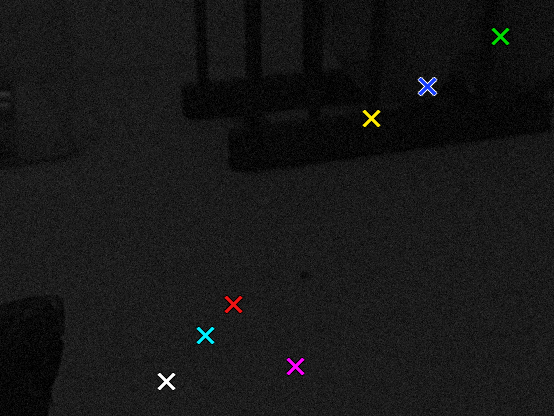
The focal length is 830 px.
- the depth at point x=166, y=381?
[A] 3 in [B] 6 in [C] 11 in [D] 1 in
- C
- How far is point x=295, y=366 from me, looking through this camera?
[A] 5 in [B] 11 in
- B
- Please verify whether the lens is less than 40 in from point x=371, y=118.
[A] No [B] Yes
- B
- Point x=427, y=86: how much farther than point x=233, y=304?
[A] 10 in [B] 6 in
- B
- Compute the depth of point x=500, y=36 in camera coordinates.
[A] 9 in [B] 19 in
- B
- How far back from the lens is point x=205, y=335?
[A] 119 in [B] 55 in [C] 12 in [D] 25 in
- C
